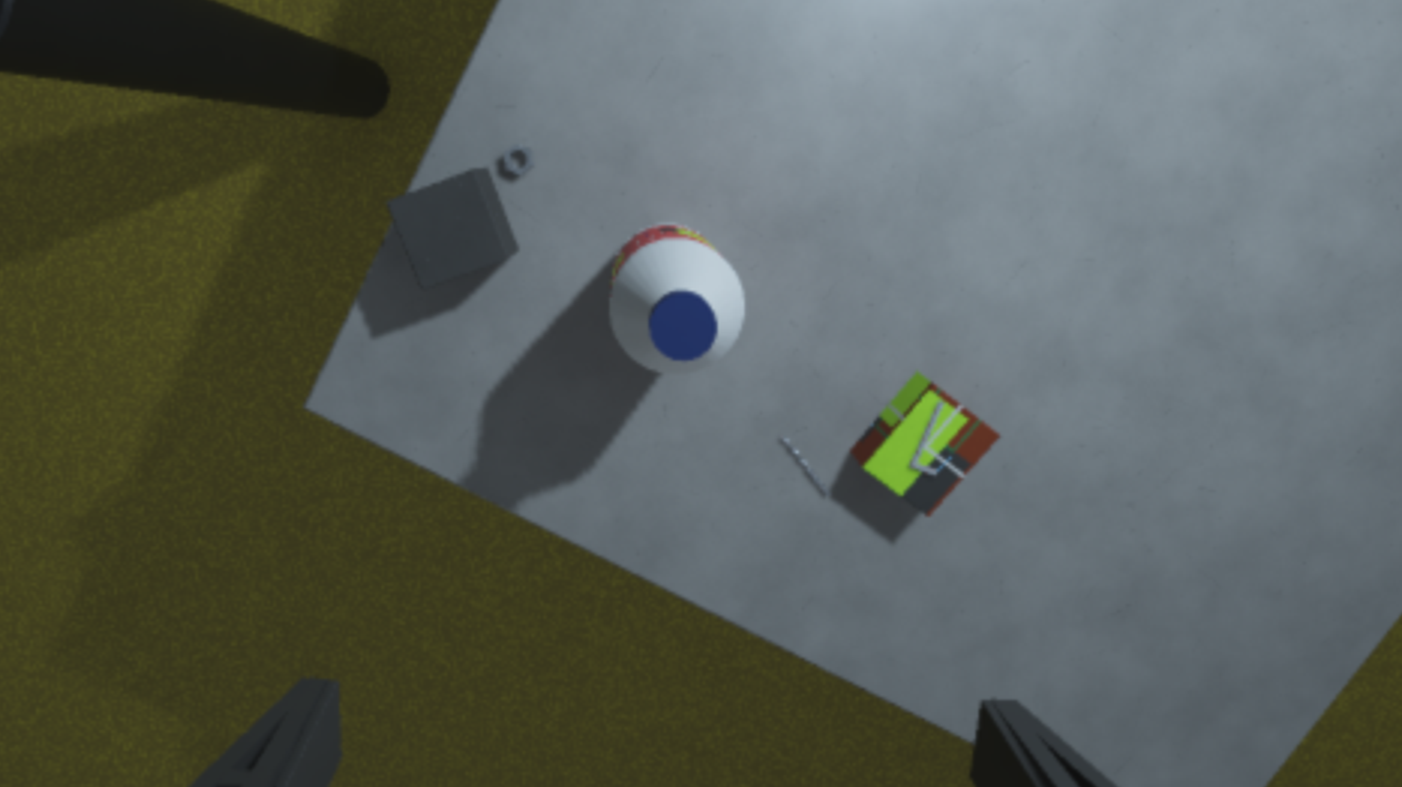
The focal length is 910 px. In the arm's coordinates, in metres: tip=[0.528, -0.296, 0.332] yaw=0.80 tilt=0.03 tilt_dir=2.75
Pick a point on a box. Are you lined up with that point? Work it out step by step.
Box: at (941, 449)
Going straight down, the gripper lands at: (634, 337)
Error right in the picture ~ 0.188 m
Error up in the picture ~ -0.081 m
Picture right, in the arm's axes = (cos(yaw), sin(yaw)) = (cos(0.80), sin(0.80)) = (0.697, 0.717)
Picture up, in the arm's axes = (-sin(yaw), cos(yaw)) = (-0.717, 0.697)
Move = error right * picture right + error up * picture up = 0.188 * (0.697, 0.717) + (-0.081) * (-0.717, 0.697) = (0.189, 0.078) m
New position = tip + move = (0.528, -0.296) + (0.189, 0.078) = (0.717, -0.218) m
Length of the move = sqrt(0.189**2 + 0.078**2) = 0.204 m
Lined up (within 0.02 m)? 0.204 >= 0.02, so no
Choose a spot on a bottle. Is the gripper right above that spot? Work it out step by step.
Bottle: at (676, 310)
Going straight down, the gripper lands at: (634, 337)
Error right in the picture ~ 0.017 m
Error up in the picture ~ 0.020 m
Picture right, in the arm's axes = (cos(yaw), sin(yaw)) = (cos(0.80), sin(0.80)) = (0.697, 0.717)
Picture up, in the arm's axes = (-sin(yaw), cos(yaw)) = (-0.717, 0.697)
Move = error right * picture right + error up * picture up = 0.017 * (0.697, 0.717) + 0.020 * (-0.717, 0.697) = (-0.002, 0.026) m
New position = tip + move = (0.528, -0.296) + (-0.002, 0.026) = (0.526, -0.270) m
Length of the move = sqrt((-0.002)**2 + 0.026**2) = 0.026 m
Lined up (within 0.02 m)? 0.026 >= 0.02, so no
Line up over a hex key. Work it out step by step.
Hex key: at (926, 443)
Going straight down, the gripper lands at: (634, 337)
Error right in the picture ~ 0.178 m
Error up in the picture ~ -0.077 m
Picture right, in the arm's axes = (cos(yaw), sin(yaw)) = (cos(0.80), sin(0.80)) = (0.697, 0.717)
Picture up, in the arm's axes = (-sin(yaw), cos(yaw)) = (-0.717, 0.697)
Move = error right * picture right + error up * picture up = 0.178 * (0.697, 0.717) + (-0.077) * (-0.717, 0.697) = (0.179, 0.074) m
New position = tip + move = (0.528, -0.296) + (0.179, 0.074) = (0.707, -0.222) m
Length of the move = sqrt(0.179**2 + 0.074**2) = 0.194 m
Lined up before the move (within 0.02 m)? 0.194 >= 0.02, so no
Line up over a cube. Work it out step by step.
Cube: at (454, 226)
Going straight down, the gripper lands at: (634, 337)
Error right in the picture ~ -0.100 m
Error up in the picture ~ 0.044 m
Picture right, in the arm's axes = (cos(yaw), sin(yaw)) = (cos(0.80), sin(0.80)) = (0.697, 0.717)
Picture up, in the arm's axes = (-sin(yaw), cos(yaw)) = (-0.717, 0.697)
Move = error right * picture right + error up * picture up = -0.100 * (0.697, 0.717) + 0.044 * (-0.717, 0.697) = (-0.101, -0.041) m
New position = tip + move = (0.528, -0.296) + (-0.101, -0.041) = (0.427, -0.337) m
Length of the move = sqrt((-0.101)**2 + (-0.041)**2) = 0.109 m
Lined up before the move (within 0.02 m)? 0.109 >= 0.02, so no
